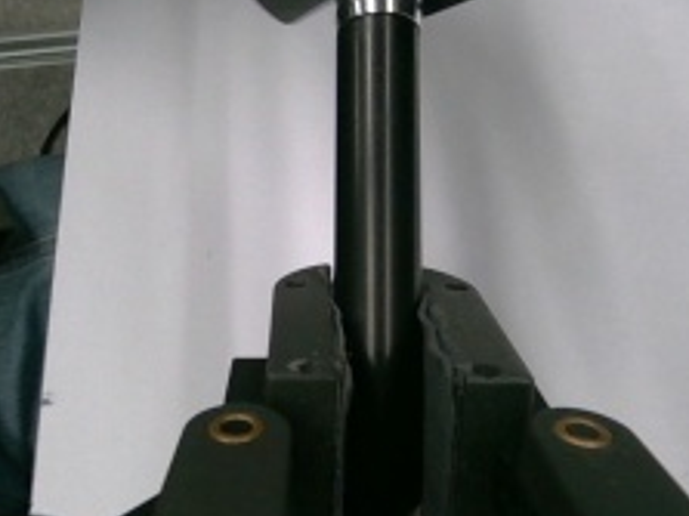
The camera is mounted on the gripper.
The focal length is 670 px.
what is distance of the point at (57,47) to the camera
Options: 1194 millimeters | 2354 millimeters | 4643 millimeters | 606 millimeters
1194 millimeters
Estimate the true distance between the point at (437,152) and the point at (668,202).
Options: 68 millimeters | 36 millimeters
68 millimeters
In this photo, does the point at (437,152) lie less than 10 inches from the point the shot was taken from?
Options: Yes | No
Yes
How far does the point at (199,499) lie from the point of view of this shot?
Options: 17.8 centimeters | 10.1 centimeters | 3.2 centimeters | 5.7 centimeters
5.7 centimeters
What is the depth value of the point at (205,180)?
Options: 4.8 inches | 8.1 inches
8.1 inches
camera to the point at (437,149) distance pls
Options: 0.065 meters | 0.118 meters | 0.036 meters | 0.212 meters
0.212 meters
